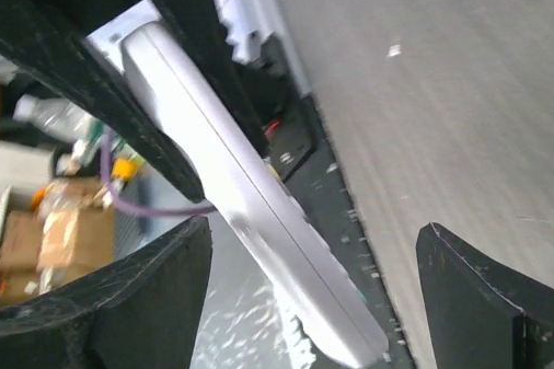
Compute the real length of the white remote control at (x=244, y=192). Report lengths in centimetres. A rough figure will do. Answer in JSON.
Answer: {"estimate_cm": 12}
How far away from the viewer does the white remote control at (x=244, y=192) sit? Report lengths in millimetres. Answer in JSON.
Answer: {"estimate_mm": 137}
